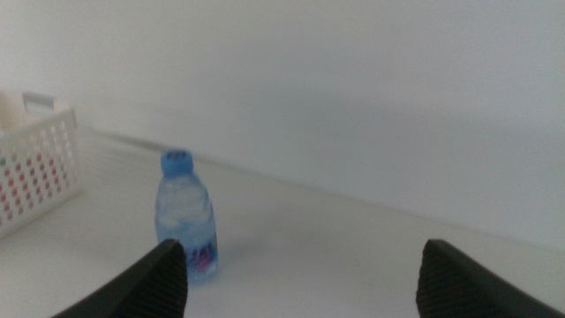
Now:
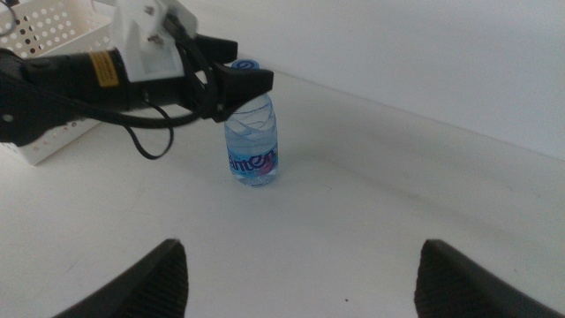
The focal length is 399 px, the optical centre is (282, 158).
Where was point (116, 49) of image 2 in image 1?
moved
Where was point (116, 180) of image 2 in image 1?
[25, 288]
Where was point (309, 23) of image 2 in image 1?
[251, 117]
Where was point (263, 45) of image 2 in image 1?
[207, 139]
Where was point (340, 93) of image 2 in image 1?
[285, 184]
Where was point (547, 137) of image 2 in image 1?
[492, 220]
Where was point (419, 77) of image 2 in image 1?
[361, 165]
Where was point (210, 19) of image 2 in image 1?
[153, 116]
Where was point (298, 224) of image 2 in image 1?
out of view
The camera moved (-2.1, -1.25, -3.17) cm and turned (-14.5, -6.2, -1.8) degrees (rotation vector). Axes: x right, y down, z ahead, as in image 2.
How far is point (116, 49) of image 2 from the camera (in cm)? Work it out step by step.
In image 1: it moved, so can't triangulate
Estimated depth ≈ 33.7 cm
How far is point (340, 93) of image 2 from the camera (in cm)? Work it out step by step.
In image 1: (285, 184)
Lens distortion: small
With the camera's turn undone = (285, 184) rotated by (14.5, 6.2, 1.8) degrees = (330, 83)
Shift in x = 330 − 340 = -10 px
Pixels from centre = 330 − 282 = 48 px
Depth = (focal length × move right − pixels from centre × move ahead) / shift = (399 × (-2.1) − 48 × (-3.17)) / (-10) = (-837.9 − (-152.16)) / (-10) = -685.74 / (-10) = 68.6 cm
